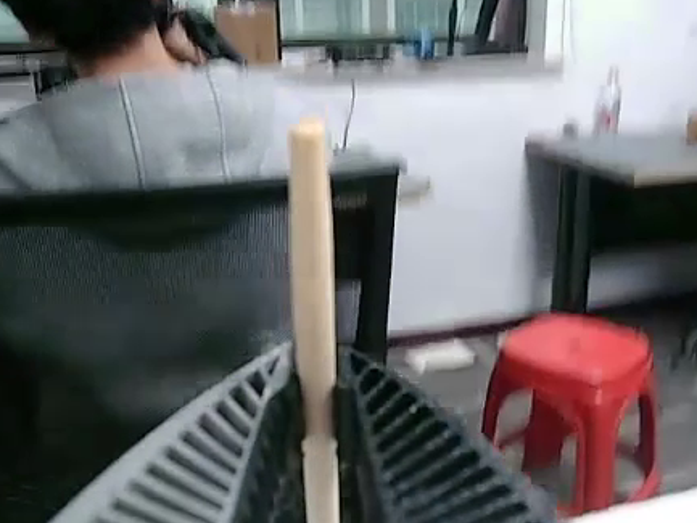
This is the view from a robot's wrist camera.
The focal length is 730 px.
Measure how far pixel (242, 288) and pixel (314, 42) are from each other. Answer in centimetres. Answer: I get 160.0 centimetres.
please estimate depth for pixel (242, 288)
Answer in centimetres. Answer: The depth is 73.8 centimetres.
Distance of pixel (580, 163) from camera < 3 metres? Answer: yes
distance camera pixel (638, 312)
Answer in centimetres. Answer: It's about 261.1 centimetres away.
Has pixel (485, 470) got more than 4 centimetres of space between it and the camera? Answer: yes
